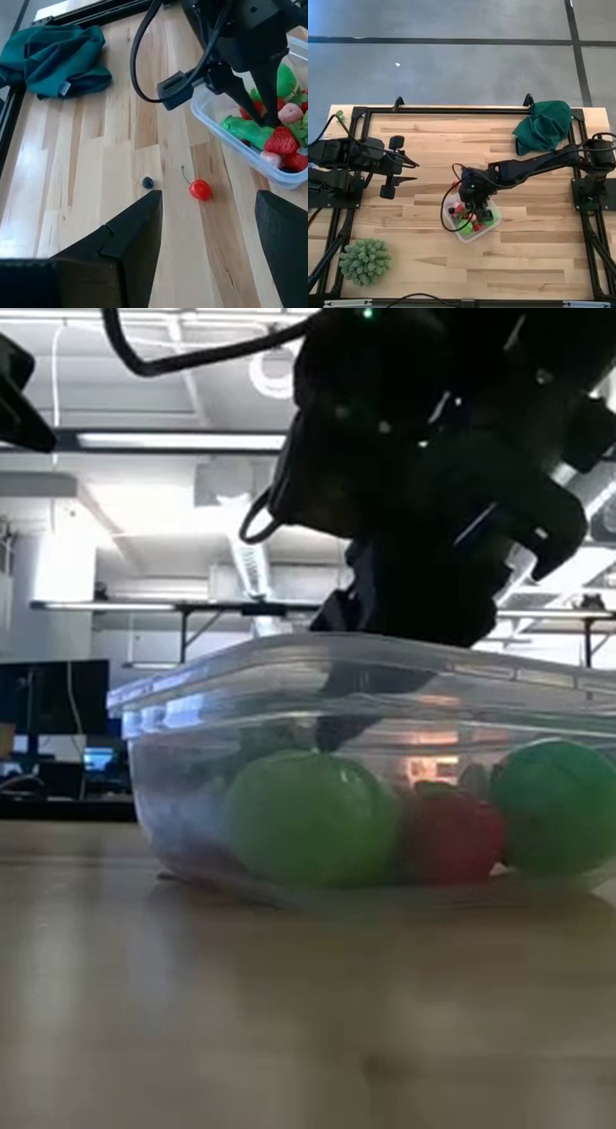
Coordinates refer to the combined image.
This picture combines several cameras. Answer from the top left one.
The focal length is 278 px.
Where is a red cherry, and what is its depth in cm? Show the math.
Location: (200, 190)
Edge pixels: (189, 190), (211, 190)
Size in the image = 211 - 189 = 22 px
Real size ≈ 2.7 cm
Depth = focal length · real size / size in the image = 278 · 2.7 / 22 = 34.1 cm
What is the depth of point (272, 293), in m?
0.272
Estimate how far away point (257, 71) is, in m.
0.249
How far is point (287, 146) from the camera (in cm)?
29.8
